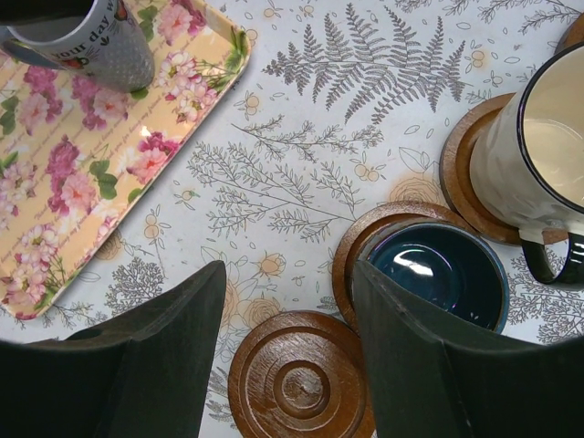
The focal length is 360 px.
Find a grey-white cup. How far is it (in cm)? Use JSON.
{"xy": [102, 46], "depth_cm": 23.7}
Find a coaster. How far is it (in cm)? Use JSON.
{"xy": [297, 373], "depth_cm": 25.7}
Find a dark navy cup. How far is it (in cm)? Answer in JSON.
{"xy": [434, 259], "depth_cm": 24.2}
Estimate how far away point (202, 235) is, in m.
0.29
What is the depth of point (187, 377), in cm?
9.7
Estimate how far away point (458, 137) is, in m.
0.26
